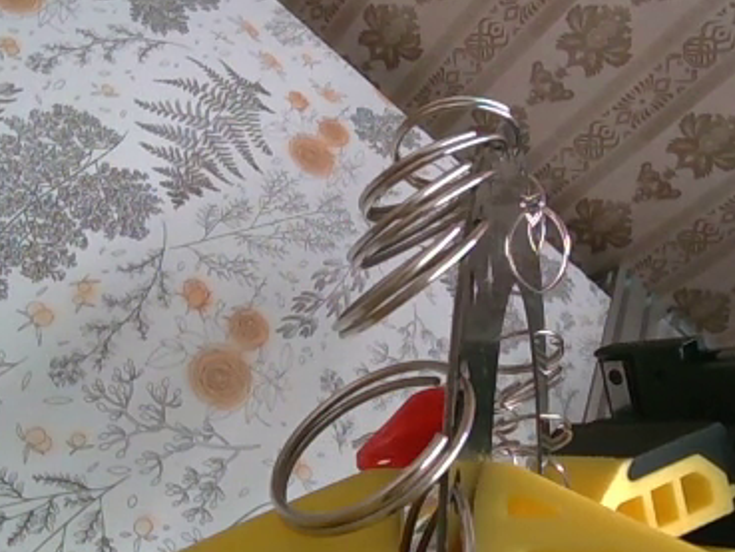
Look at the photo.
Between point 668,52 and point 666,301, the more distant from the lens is point 666,301.
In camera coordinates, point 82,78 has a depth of 53.1 cm.
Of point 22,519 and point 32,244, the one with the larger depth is point 32,244.
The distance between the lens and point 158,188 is 51.9 cm.
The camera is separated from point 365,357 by 54.3 cm.
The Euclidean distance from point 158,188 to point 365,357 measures 18.0 cm.
